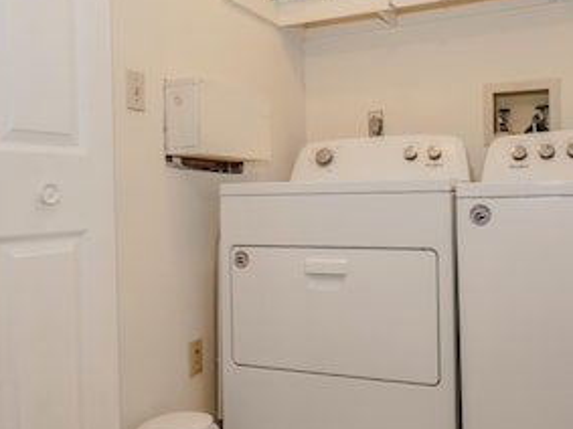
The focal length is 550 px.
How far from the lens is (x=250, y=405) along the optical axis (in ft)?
5.63

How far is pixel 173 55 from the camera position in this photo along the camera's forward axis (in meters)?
1.70

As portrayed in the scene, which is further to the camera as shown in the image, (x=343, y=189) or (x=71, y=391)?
(x=343, y=189)

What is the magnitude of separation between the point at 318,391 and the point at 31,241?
2.84 feet

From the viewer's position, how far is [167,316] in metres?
1.71

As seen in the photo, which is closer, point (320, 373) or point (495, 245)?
point (495, 245)

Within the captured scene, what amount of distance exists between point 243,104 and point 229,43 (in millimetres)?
274

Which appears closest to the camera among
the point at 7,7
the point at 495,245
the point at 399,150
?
the point at 7,7

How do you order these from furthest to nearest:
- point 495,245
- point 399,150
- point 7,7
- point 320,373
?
point 399,150, point 320,373, point 495,245, point 7,7

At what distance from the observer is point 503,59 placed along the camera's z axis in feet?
6.60

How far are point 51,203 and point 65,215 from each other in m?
0.05

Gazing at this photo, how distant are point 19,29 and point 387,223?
97cm

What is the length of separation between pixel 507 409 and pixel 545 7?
1.44 m

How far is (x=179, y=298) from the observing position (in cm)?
176

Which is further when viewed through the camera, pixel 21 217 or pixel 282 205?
pixel 282 205

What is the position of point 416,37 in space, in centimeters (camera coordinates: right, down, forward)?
(54, -72, 217)

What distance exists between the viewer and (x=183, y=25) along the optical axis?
1.74 m

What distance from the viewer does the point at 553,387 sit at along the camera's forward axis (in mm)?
1308

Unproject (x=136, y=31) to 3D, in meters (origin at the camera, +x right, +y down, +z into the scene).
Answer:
(-0.41, -0.51, 1.56)

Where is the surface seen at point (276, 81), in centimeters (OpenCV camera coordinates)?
(-3, -54, 223)

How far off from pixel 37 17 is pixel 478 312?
4.04ft

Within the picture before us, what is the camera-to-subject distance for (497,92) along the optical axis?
2017 millimetres

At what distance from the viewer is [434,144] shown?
1876mm
